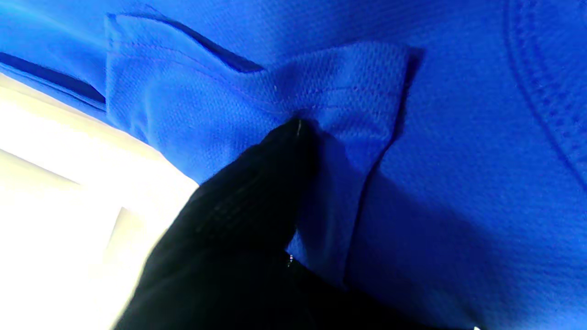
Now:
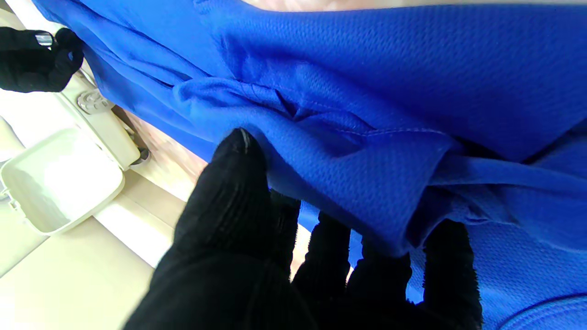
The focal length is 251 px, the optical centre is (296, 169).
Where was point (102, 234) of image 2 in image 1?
out of view
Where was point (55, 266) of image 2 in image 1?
out of view
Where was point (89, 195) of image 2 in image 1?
out of view
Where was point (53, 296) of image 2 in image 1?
out of view
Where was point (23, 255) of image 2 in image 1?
out of view
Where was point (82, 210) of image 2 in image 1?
out of view
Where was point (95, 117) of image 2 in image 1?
out of view
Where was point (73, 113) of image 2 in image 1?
out of view
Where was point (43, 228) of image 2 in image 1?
out of view
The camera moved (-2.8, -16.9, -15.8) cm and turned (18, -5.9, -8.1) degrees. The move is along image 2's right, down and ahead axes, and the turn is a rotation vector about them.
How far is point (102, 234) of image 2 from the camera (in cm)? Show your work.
Same point in image 1: out of view, so can't triangulate
Depth ≈ 56.0 cm
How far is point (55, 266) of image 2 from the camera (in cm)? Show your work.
Same point in image 1: out of view, so can't triangulate
Depth ≈ 49.8 cm
